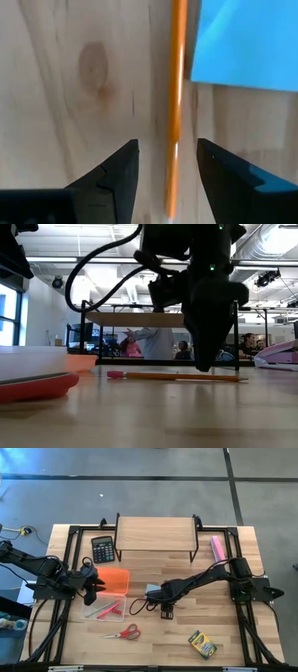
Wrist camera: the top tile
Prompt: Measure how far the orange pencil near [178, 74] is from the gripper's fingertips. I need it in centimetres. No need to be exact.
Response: 4 centimetres

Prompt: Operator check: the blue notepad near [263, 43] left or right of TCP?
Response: right

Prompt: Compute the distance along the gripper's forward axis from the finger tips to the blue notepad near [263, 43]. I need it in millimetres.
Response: 15 millimetres

